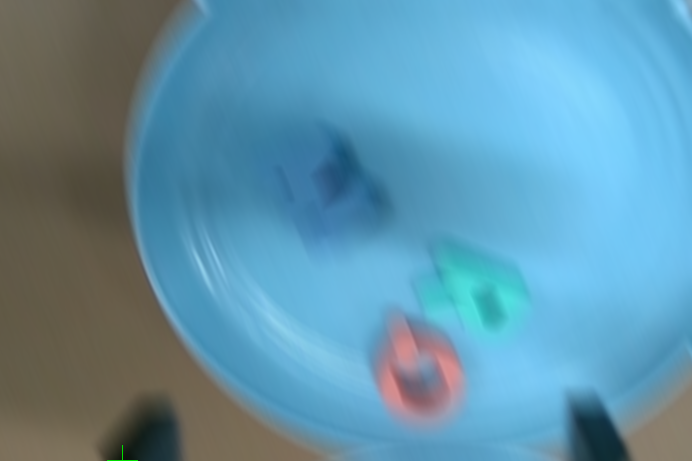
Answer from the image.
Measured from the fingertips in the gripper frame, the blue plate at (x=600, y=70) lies 67 mm right, 81 mm up and 64 mm forward.
